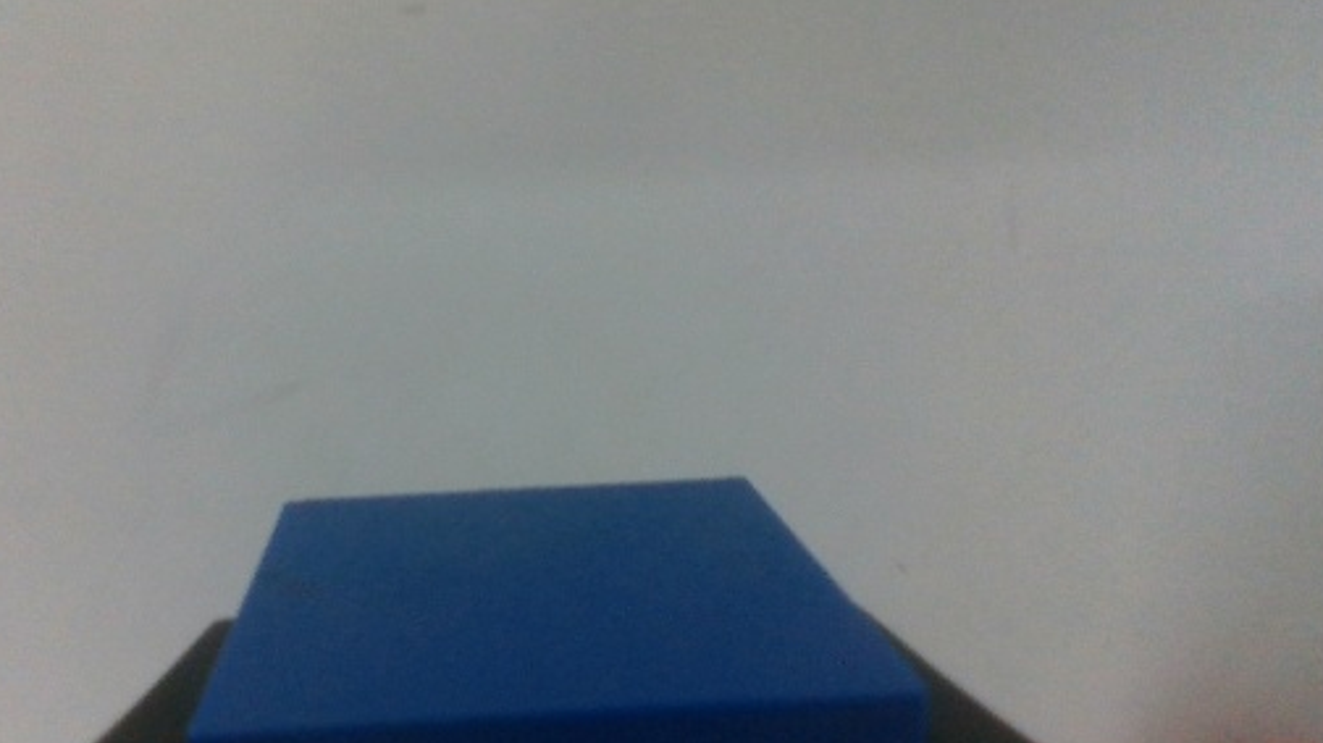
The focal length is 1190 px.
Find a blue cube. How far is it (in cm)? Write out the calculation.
Location: (552, 670)
Endpoints: (208, 679), (920, 679)
Size in the image = 920 - 208 = 712 px
Real size ~ 5.8 cm
Depth = focal length * real size / size in the image = 1190 * 5.8 / 712 = 9.7 cm
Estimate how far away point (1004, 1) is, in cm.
20.7
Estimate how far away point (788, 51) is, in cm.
20.6
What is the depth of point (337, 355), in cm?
21.3
